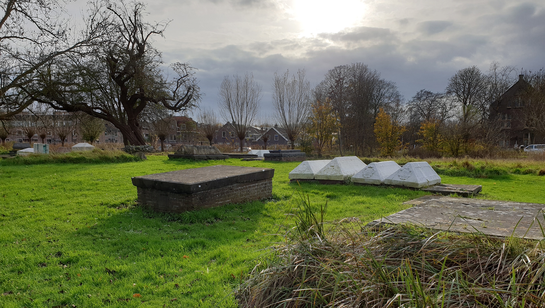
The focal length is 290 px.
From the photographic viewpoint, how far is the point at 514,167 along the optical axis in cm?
1249

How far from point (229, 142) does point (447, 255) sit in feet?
185

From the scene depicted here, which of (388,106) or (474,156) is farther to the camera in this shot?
(388,106)

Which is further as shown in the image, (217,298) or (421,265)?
(217,298)

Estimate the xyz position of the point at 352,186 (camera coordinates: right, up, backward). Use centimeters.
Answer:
(239, -97, -875)

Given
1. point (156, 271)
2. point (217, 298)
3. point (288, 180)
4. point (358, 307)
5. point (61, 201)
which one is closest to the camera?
point (358, 307)

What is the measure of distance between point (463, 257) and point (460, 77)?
4118 centimetres

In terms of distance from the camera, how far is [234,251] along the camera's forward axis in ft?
12.4

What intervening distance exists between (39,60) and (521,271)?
14.4 meters

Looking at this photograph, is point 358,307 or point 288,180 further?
point 288,180

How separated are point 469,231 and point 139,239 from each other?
4.12m

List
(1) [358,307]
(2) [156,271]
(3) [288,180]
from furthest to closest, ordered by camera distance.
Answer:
1. (3) [288,180]
2. (2) [156,271]
3. (1) [358,307]

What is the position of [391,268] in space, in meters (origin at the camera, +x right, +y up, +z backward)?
(0.81, -0.78, -2.00)

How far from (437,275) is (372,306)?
57 centimetres

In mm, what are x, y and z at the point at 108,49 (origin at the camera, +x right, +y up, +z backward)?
(-9159, 5860, -16406)

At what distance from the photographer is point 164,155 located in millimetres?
20766

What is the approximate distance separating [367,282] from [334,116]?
25.2 meters

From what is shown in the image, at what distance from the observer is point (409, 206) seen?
558 cm

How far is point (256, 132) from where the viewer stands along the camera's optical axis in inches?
2717

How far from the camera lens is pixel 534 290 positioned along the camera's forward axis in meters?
1.57

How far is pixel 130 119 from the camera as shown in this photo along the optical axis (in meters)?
20.8

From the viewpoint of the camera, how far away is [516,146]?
3391 cm

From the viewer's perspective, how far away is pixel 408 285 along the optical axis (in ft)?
5.12
